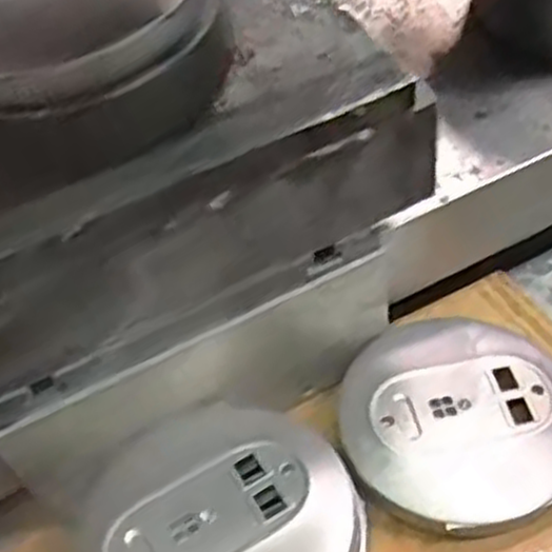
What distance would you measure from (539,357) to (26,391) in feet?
0.909

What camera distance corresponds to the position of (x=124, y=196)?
0.343 metres

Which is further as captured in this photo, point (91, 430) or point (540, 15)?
point (540, 15)

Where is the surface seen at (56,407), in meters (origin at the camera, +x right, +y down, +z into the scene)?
(-0.102, 0.063, 0.406)

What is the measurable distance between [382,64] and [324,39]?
3.0cm

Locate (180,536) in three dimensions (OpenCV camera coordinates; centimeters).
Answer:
(-4.5, 12.3, 39.0)

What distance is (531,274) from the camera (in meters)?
0.577

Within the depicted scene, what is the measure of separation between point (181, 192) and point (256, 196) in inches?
1.53

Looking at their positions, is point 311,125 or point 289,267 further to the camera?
point 289,267

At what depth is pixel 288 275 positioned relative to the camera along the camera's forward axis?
0.420m

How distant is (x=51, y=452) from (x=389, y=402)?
174mm

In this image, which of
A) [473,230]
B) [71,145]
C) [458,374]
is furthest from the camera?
[473,230]

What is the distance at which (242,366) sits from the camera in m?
0.453

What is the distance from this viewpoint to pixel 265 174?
1.205 ft

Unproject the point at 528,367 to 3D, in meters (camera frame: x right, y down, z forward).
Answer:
(0.144, 0.052, 0.461)

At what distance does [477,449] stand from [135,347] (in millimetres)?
184

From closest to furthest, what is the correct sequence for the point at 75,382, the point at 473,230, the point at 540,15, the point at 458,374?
the point at 75,382
the point at 458,374
the point at 540,15
the point at 473,230

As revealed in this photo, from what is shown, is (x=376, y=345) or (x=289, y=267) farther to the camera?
(x=376, y=345)

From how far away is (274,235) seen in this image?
397 mm

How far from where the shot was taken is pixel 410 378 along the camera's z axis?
1.493 ft

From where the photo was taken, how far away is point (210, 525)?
1.286 ft

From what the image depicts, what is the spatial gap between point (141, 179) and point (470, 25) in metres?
0.301

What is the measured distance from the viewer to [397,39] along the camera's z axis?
0.568 metres
